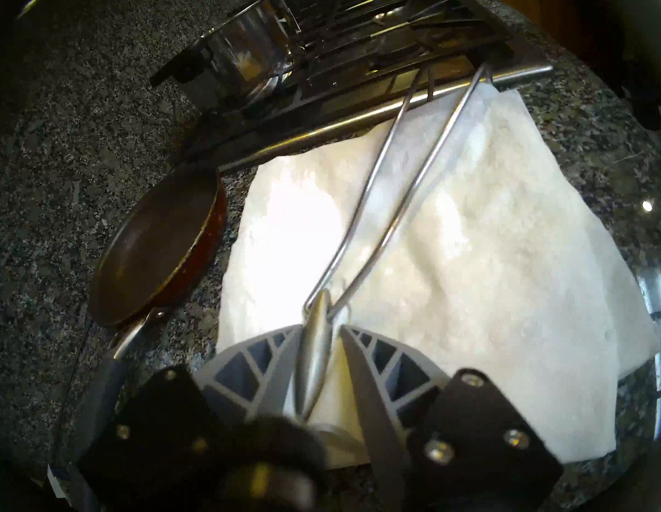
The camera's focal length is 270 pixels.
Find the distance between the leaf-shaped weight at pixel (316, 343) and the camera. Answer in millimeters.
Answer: 112 mm
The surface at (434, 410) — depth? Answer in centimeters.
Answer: 6.3 cm
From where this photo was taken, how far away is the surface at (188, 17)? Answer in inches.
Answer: 19.7 in
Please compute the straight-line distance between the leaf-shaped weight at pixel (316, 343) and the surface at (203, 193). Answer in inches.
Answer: 10.4 in
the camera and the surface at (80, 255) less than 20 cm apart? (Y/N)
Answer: N
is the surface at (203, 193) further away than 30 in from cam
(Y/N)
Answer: N
